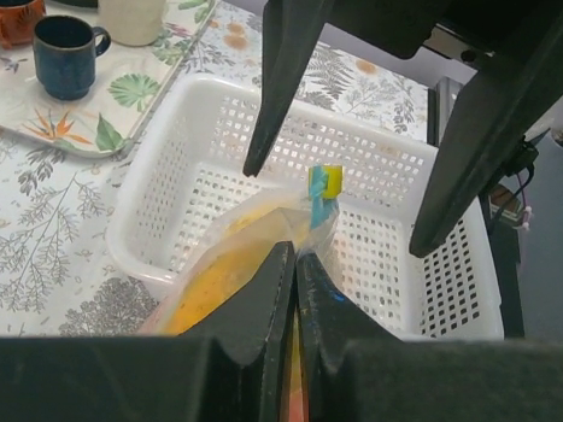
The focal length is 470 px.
For this image, is the camera closer to the spot at pixel 56,280 or not, when compared with the spot at pixel 353,174? Answer yes or no.
yes
For this image, is the camera closer to the spot at pixel 520,209 or not, when compared with the spot at pixel 443,270? Answer yes or no.
no
For this image, is the camera closer to the spot at pixel 217,113 or not, when compared with the spot at pixel 283,302? Answer yes or no.
no
